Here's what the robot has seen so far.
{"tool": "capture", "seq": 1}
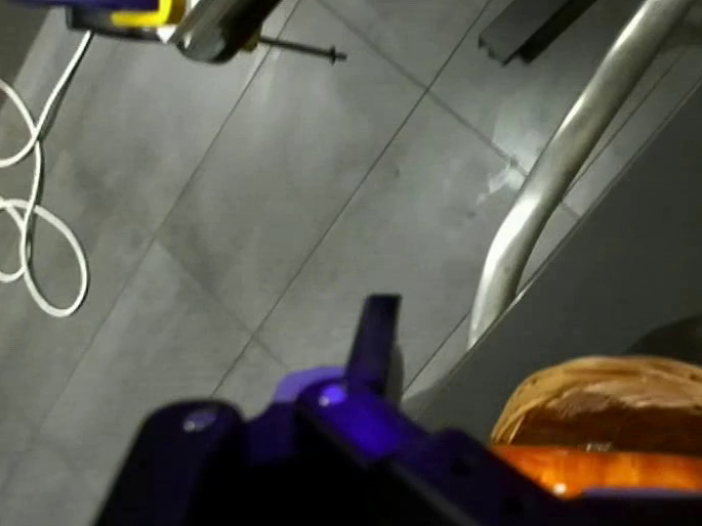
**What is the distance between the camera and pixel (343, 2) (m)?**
Looks like 1.4 m.

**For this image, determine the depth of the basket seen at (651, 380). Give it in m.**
The basket seen at (651, 380) sits about 0.3 m away.

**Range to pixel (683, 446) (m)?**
Pixel (683, 446) sits about 0.3 m away.

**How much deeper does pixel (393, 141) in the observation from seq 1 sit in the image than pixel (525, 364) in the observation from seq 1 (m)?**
My estimate is 1.0 m.

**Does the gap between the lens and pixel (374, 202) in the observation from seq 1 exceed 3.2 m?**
No

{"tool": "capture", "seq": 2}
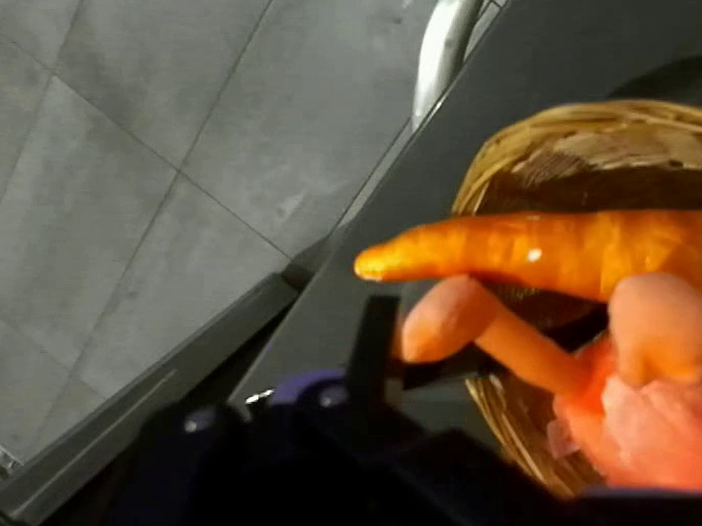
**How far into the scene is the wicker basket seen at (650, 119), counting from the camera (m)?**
Somewhere near 0.2 m.

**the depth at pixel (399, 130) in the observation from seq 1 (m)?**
1.3 m, roughly.

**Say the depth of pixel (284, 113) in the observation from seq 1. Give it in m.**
Maybe 1.4 m.

